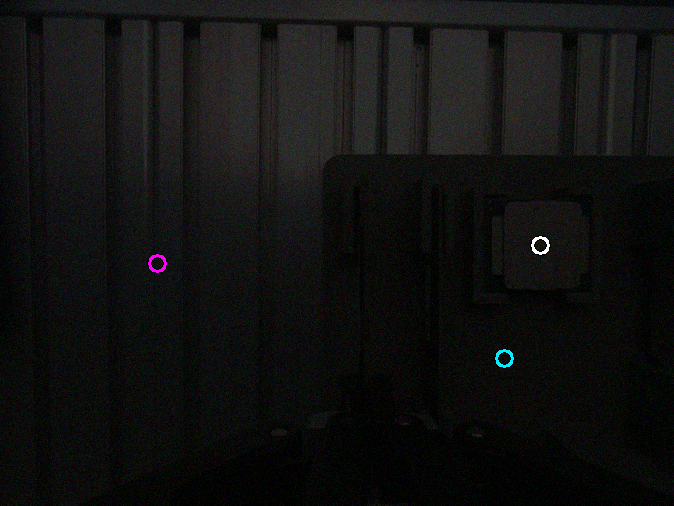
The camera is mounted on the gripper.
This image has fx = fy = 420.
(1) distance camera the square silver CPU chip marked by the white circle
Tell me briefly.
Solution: Approximately 19.9cm.
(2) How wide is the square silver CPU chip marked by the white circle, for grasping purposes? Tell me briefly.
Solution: 4.2cm or so.
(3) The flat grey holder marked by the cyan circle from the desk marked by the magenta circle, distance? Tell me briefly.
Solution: About 18.9cm.
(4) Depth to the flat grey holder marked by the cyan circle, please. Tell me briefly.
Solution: Roughly 21.5cm from the viewpoint.
